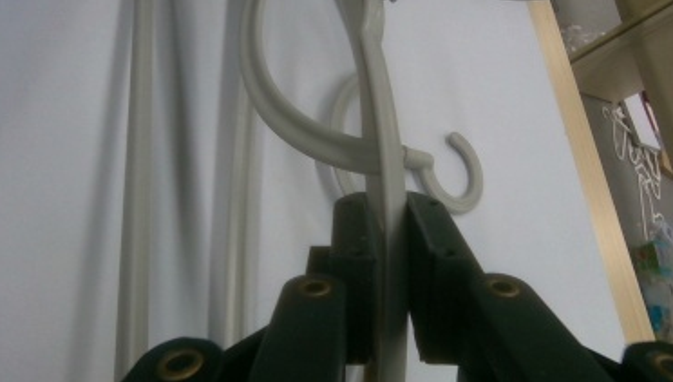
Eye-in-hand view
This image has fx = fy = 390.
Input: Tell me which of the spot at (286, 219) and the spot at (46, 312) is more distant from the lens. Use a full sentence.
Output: Between the spot at (46, 312) and the spot at (286, 219), the one that lies farther from the camera is the spot at (286, 219).
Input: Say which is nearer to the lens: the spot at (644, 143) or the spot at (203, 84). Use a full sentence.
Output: When the spot at (644, 143) and the spot at (203, 84) are compared by distance to the camera, the closer is the spot at (203, 84).
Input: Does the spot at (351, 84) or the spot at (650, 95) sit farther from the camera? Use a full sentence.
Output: Measured from the camera, the farther of the spot at (351, 84) and the spot at (650, 95) is the spot at (650, 95).
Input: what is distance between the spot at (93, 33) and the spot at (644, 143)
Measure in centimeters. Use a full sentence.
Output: From the spot at (93, 33) to the spot at (644, 143) it is 245.9cm.
